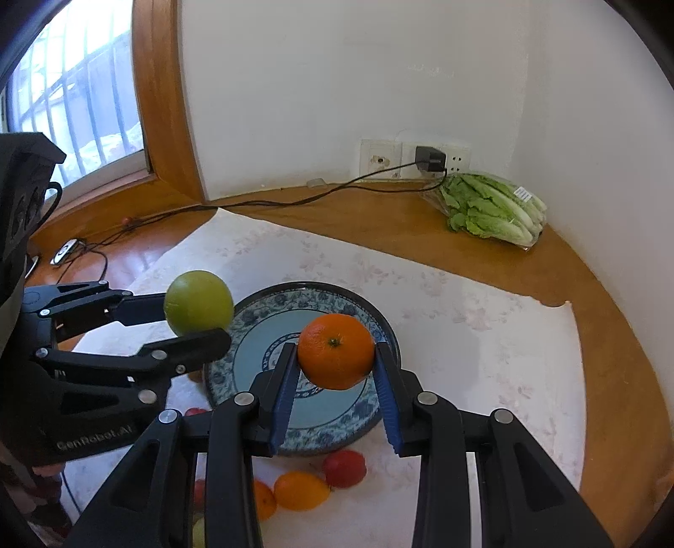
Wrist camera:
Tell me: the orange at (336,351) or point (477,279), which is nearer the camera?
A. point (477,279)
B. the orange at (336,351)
B
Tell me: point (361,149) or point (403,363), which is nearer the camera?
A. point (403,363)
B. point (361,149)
A
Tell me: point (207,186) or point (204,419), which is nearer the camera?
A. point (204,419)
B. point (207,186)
A
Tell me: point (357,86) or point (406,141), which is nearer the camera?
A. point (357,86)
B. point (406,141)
A
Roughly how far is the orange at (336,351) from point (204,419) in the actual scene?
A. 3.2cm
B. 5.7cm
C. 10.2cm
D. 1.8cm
B
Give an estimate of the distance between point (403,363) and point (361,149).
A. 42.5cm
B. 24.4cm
A
